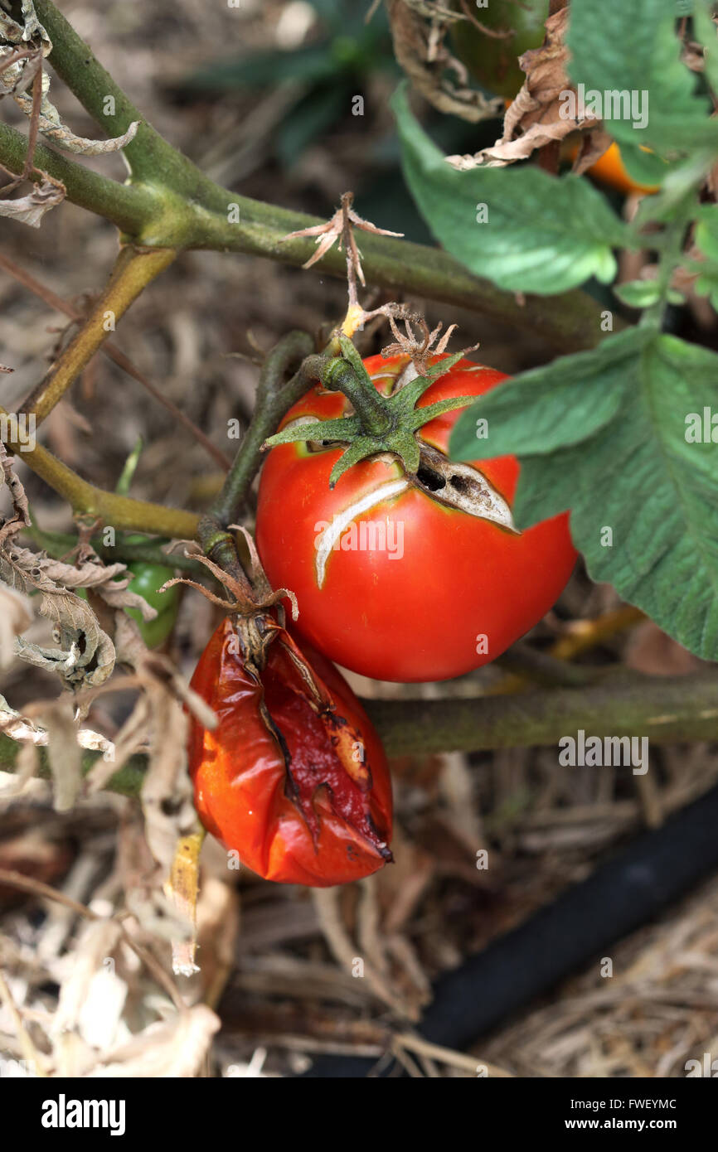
What's the minimum gripper opening that fits around the red tomato at x=402, y=549?
2.7 inches
Which one is deeper in the image, the red tomato at x=402, y=549 or the green unripe tomato at x=154, y=599?
the green unripe tomato
Width across the tomato calyx at x=371, y=413, please.
1.7 inches
